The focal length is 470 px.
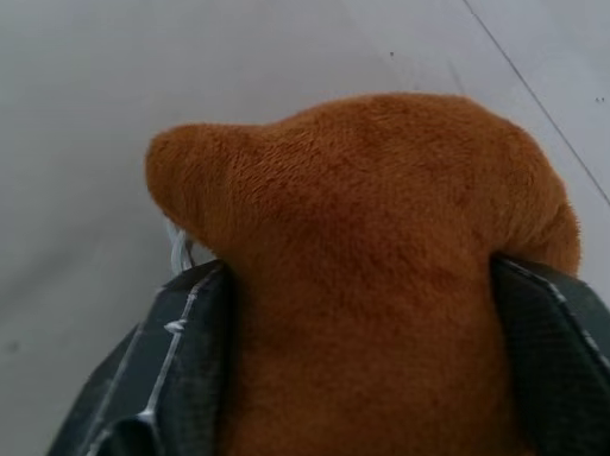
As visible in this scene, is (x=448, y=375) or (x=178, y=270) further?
(x=178, y=270)

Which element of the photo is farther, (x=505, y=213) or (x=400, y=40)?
(x=400, y=40)

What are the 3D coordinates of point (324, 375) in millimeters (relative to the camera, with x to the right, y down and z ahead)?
(3, 24, 76)

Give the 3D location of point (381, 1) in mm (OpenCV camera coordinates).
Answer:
(24, -71, 145)

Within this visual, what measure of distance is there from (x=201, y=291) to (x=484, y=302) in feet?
0.169

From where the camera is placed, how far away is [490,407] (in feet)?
0.261

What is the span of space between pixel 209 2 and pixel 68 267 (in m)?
0.081

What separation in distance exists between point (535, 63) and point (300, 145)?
110 millimetres

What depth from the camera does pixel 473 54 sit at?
0.149 m

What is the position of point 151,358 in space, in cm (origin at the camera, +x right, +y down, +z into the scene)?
(-2.1, 1.8, 6.4)

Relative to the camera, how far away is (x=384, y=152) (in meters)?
0.086

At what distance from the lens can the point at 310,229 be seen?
0.081 metres

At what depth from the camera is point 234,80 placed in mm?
129

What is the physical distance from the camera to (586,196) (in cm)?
14.8

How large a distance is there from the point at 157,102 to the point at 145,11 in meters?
0.027

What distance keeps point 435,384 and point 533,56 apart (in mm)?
125

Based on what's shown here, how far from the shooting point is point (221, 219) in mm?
87

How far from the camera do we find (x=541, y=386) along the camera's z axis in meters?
0.074

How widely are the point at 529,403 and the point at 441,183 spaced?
1.60 inches

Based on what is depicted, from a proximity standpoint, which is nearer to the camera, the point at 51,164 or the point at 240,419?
the point at 240,419

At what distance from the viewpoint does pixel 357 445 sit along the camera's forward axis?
7.3 centimetres
